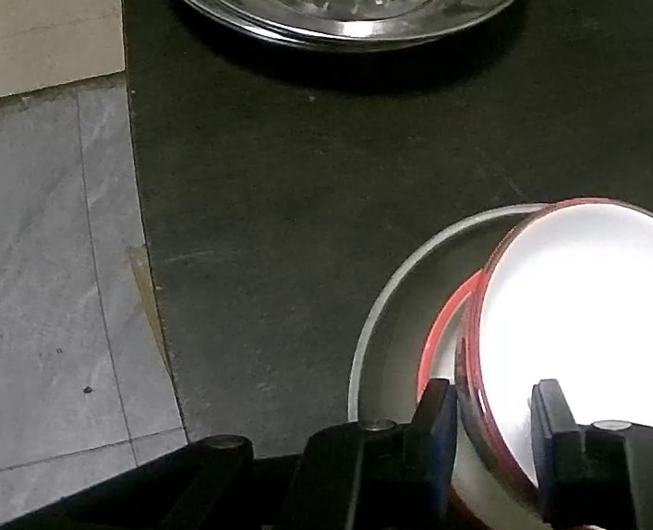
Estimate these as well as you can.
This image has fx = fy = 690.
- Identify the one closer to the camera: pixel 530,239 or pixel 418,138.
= pixel 530,239
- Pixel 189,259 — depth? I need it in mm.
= 231
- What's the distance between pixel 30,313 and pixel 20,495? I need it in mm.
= 262
